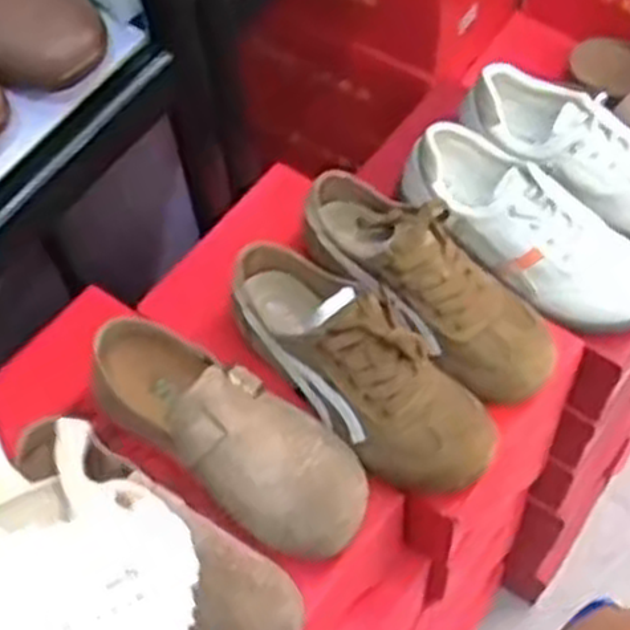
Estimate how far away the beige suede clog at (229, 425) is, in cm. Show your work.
Edges: (102, 326), (355, 536)
True size parallel to the image plane ≈ 22.5 cm
Size in the image = √((355 - 102)² + (536 - 326)²) = 329 px
Focal length ≈ 990 px
Distance from the camera = focal length × true size / size in the image = 990 × 22.5 / 329 = 67.7 cm
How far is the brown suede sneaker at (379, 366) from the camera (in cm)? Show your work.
Edges: (248, 247), (470, 486)
True size parallel to the image plane ≈ 23.3 cm
Size in the image = √((470 - 248)² + (486 - 247)²) = 326 px
Distance from the camera = focal length × true size / size in the image = 990 × 23.3 / 326 = 70.8 cm
